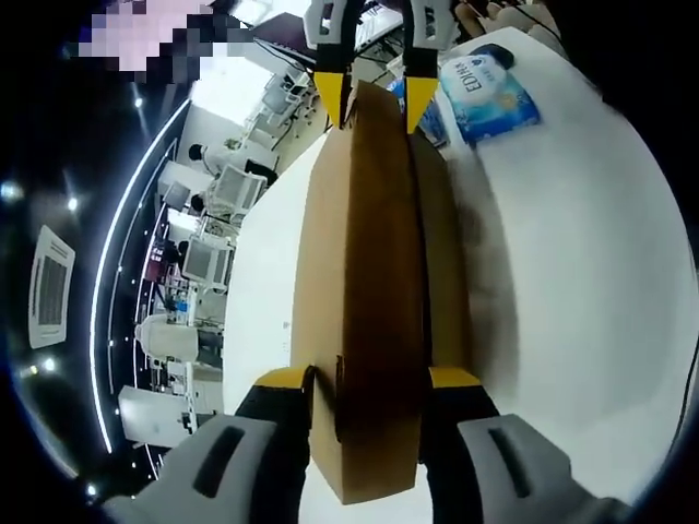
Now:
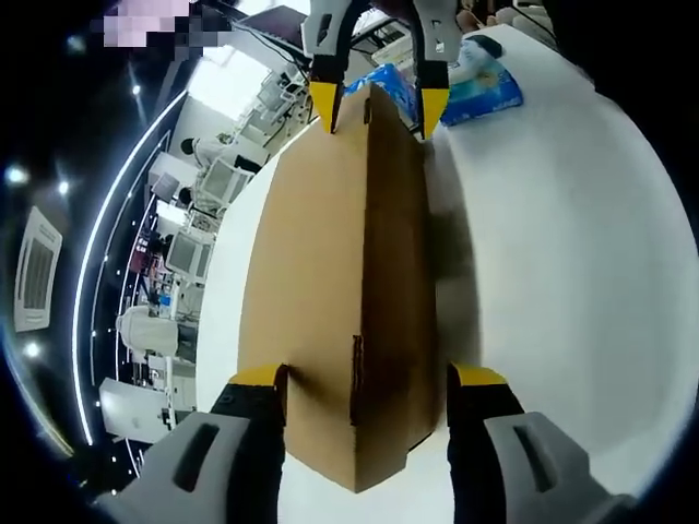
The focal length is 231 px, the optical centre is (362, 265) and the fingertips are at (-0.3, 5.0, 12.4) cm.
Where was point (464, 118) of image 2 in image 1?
[485, 137]
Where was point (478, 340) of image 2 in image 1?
[516, 341]
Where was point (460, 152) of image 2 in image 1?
[485, 171]
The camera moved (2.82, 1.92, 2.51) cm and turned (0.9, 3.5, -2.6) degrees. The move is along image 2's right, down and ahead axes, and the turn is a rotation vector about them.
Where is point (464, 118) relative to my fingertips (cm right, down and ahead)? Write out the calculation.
Match in image 1: (485, 137)
Lens distortion: too large to triangulate
Depth by eye ~ 19.3 cm
Right of the camera ~ 10.9 cm
Down from the camera ~ -15.8 cm
Offset = (right, down, depth) - fingertips = (10.9, -15.8, 19.3) - (-0.3, 5.0, 12.4) = (11.2, -20.8, 6.9) cm
Is that point where the fingertips would close? no
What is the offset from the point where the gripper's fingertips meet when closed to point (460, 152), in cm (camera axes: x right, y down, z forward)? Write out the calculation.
Match in image 1: (485, 171)
Lens distortion: too large to triangulate
Depth by eye ~ 19.7 cm
Right of the camera ~ 9.8 cm
Down from the camera ~ -11.4 cm
Offset = (right, down, depth) - fingertips = (9.8, -11.4, 19.7) - (-0.3, 5.0, 12.4) = (10.1, -16.4, 7.3) cm
Is that point where the fingertips would close? no
